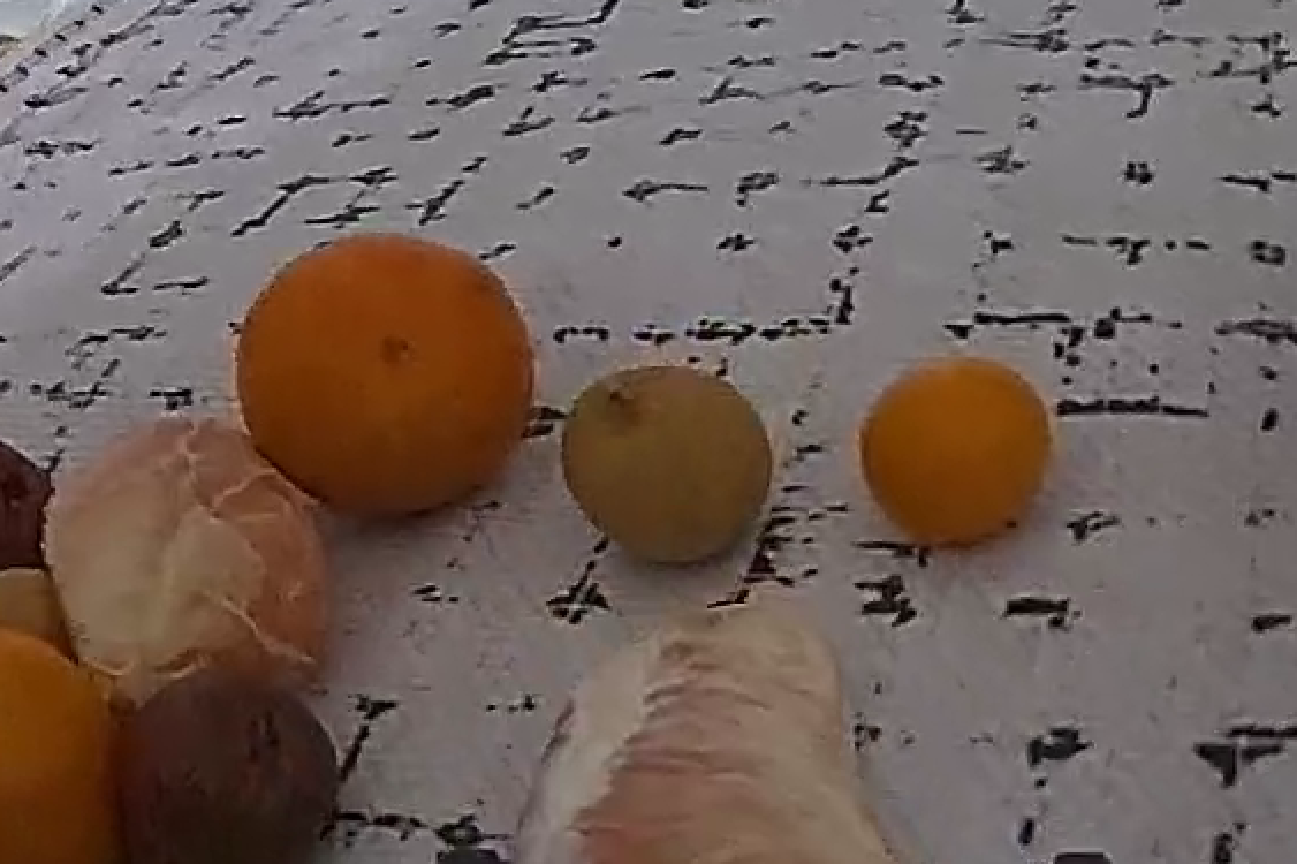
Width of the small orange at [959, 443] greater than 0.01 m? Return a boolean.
True
